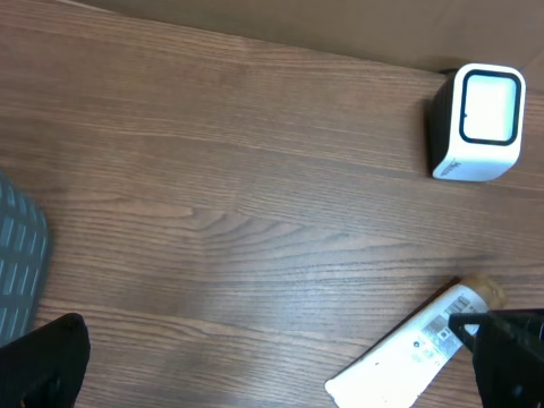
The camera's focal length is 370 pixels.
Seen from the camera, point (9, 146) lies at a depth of 437 millimeters.
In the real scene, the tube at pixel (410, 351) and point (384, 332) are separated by 36 millimeters, point to point.
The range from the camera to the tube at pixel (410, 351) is 385 millimeters.
